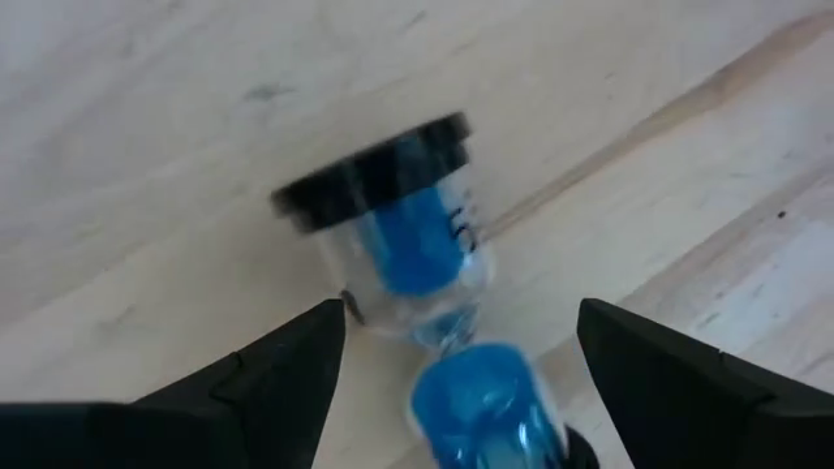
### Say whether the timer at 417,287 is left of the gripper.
yes

